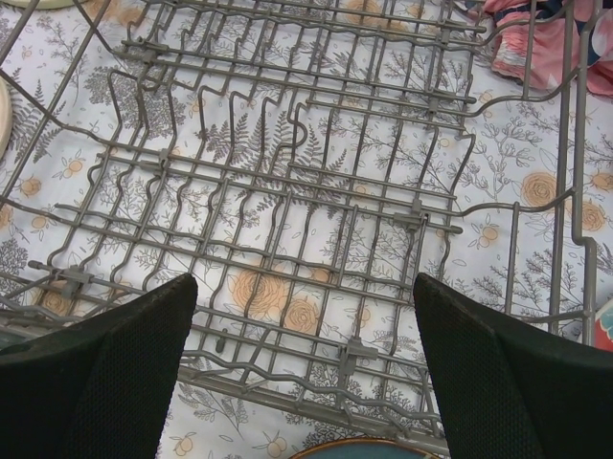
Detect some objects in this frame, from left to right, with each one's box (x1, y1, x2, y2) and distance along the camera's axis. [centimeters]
- gray metal dish rack: [0, 0, 596, 454], 35.8 cm
- cream plate: [0, 78, 12, 159], 35.8 cm
- pink floral cloth: [465, 0, 613, 97], 34.1 cm

